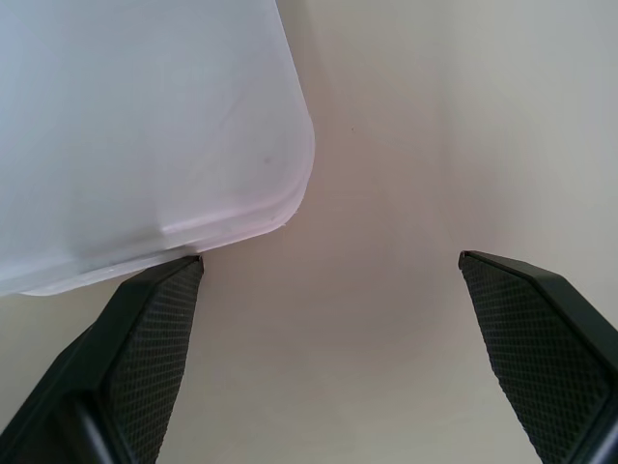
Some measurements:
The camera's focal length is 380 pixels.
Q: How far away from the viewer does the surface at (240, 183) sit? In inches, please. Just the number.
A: 3.5
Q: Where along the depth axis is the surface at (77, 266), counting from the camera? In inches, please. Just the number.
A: 3.5
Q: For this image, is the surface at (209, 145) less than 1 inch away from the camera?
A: No.
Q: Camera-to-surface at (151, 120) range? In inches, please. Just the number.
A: 3.5
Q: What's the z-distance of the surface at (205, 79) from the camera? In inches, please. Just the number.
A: 3.7
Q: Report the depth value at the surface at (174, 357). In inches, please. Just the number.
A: 3.1
